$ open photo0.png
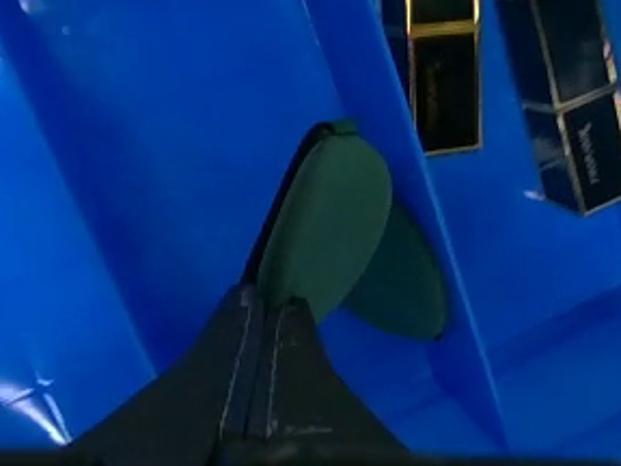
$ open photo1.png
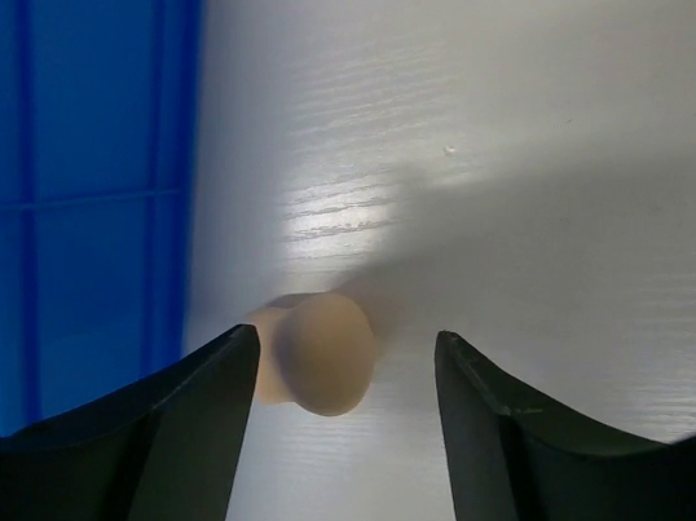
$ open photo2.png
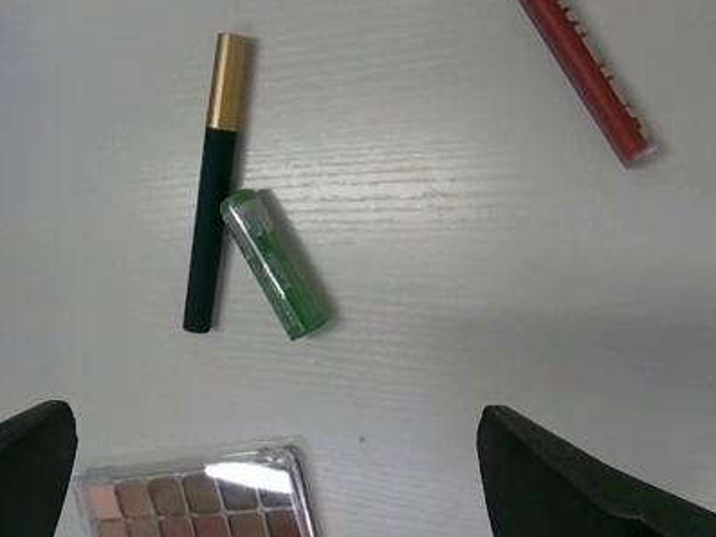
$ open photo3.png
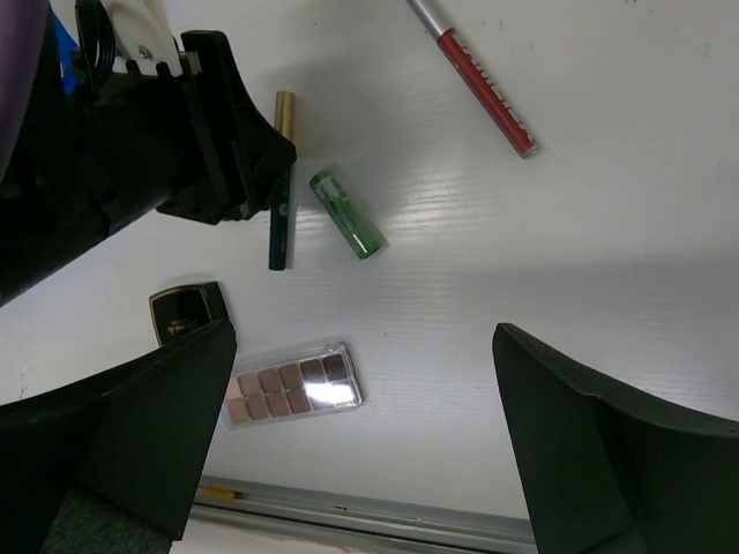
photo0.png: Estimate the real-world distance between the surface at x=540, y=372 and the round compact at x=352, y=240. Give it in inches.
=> 5.6 in.
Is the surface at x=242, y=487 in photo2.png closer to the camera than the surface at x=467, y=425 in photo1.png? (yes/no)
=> No.
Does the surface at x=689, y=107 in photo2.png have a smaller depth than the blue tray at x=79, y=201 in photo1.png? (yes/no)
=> No.
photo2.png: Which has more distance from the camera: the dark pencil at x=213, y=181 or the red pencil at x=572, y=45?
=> The dark pencil.
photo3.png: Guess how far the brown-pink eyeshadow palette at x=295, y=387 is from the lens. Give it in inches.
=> 14.2 in.
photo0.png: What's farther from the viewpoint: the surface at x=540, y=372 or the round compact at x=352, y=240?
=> The surface at x=540, y=372.
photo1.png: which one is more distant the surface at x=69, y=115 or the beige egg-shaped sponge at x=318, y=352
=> The beige egg-shaped sponge at x=318, y=352.
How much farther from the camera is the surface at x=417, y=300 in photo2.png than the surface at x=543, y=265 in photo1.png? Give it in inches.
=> 5.4 in.
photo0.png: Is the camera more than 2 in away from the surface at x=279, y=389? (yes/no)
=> Yes.
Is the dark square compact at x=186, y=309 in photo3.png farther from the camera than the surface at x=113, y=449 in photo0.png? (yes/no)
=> Yes.
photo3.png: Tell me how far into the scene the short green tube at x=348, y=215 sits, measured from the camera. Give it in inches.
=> 12.6 in.
